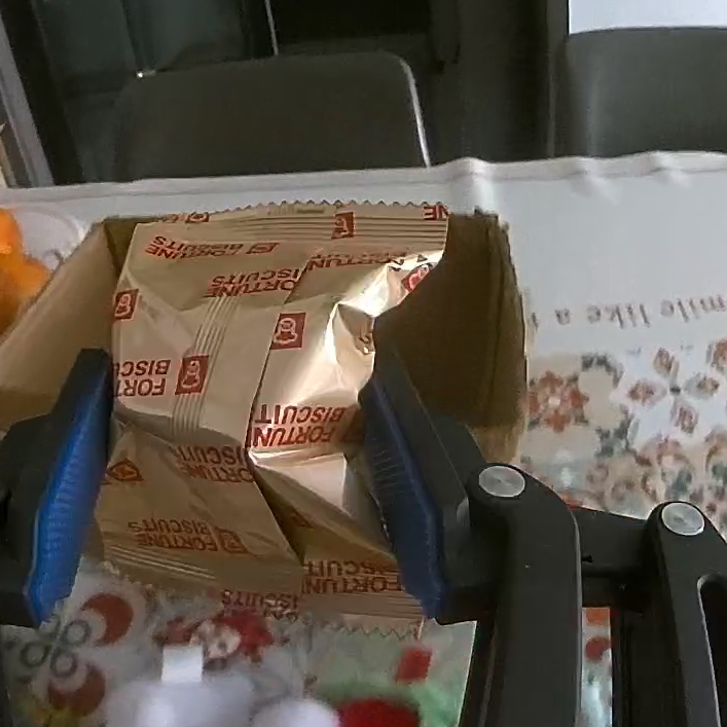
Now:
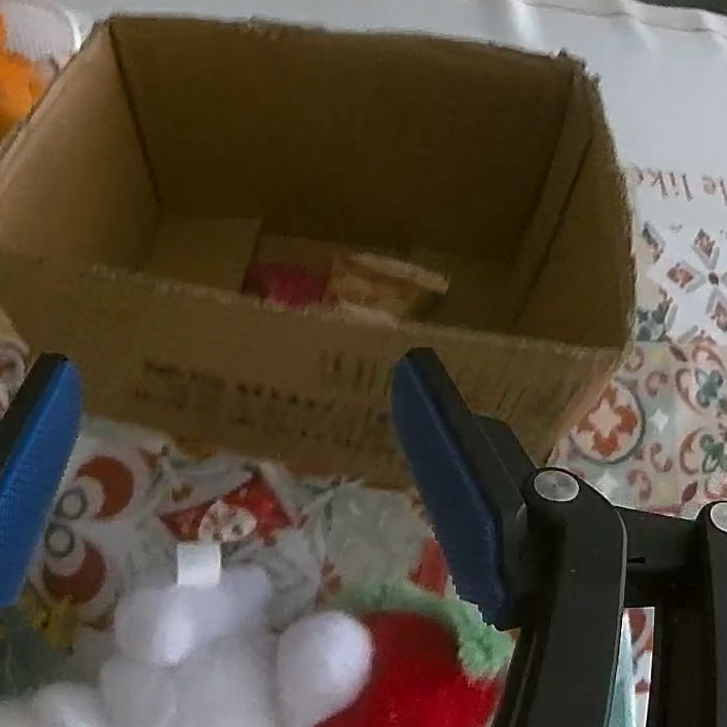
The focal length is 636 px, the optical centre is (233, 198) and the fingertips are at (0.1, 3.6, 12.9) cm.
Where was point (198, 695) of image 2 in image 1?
out of view
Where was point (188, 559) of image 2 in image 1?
[173, 661]
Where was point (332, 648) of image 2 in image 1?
[299, 724]
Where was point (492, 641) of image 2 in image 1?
[452, 707]
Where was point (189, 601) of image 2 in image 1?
[172, 692]
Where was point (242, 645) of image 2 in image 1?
out of view
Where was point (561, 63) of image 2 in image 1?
[478, 219]
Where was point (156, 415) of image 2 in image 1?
[154, 554]
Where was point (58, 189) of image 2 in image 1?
[65, 356]
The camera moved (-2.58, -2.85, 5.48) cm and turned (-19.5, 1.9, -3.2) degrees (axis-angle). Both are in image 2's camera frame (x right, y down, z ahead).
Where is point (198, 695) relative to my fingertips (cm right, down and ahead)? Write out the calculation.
In image 1: out of view, so can't triangulate
Depth by eye ≈ 18.2 cm
Right of the camera ≈ -1.3 cm
Down from the camera ≈ 18.5 cm
From the fingertips = (right, down, depth) − fingertips = (-1.3, 18.5, 18.2) − (0.1, 3.6, 12.9) = (-1.4, 14.9, 5.3) cm
Between the fingers? no
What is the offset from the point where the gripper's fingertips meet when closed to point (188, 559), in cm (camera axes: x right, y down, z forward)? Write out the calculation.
In image 1: (173, 661)
Lens distortion: too large to triangulate
Depth by eye ≈ 22.0 cm
Right of the camera ≈ -1.8 cm
Down from the camera ≈ 14.2 cm
From the fingertips = (right, down, depth) − fingertips = (-1.8, 14.2, 22.0) − (0.1, 3.6, 12.9) = (-1.9, 10.6, 9.1) cm
Between the fingers? no
